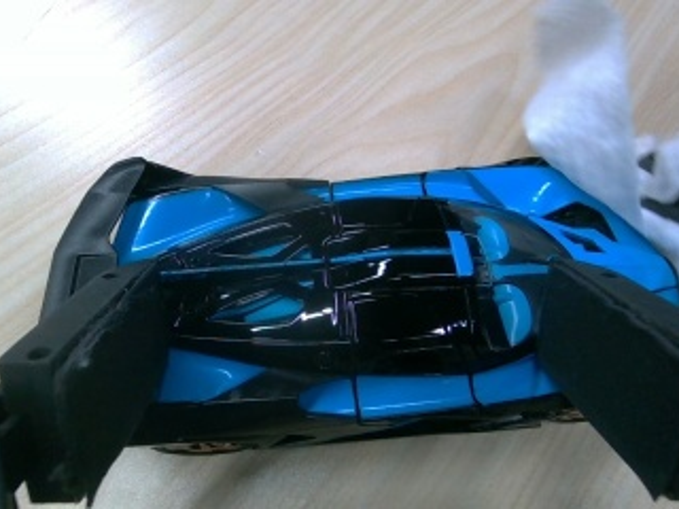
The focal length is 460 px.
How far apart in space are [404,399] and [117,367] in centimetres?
5.2

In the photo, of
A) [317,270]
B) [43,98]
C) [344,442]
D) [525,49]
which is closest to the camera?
[317,270]

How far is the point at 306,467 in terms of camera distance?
4.35 inches

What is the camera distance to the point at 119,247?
93mm

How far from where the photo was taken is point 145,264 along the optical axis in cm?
8.2

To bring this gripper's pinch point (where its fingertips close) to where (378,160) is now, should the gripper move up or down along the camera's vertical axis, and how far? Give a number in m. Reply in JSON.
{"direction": "up", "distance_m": 0.040}

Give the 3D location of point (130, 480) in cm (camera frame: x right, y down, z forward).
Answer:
(-5.0, 5.4, 10.6)

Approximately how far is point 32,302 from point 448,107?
0.507ft

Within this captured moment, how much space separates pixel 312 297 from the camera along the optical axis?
8.8cm

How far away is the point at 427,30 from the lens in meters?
0.198

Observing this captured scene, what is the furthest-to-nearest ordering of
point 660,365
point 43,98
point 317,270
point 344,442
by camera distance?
point 43,98 > point 344,442 > point 317,270 > point 660,365

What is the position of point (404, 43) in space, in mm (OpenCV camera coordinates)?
(27, -88, 193)

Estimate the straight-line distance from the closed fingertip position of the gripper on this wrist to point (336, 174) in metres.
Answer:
0.055

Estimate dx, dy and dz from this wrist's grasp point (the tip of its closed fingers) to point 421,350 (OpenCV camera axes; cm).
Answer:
(1.4, 1.1, -2.6)

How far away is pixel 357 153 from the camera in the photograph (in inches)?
6.36

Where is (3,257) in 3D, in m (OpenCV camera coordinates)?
(-0.104, 0.001, 0.134)

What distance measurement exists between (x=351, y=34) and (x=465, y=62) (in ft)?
0.160

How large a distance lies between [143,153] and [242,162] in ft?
0.117

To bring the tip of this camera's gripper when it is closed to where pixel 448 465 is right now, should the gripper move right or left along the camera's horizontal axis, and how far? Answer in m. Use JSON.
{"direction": "right", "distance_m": 0.025}

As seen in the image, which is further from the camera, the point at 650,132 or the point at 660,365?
the point at 650,132

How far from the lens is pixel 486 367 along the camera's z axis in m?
0.092

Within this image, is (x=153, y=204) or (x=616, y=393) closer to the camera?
(x=616, y=393)

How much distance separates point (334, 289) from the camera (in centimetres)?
8.8

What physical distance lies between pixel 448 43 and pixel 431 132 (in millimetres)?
53

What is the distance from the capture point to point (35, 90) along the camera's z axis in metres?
0.171

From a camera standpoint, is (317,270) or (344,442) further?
(344,442)
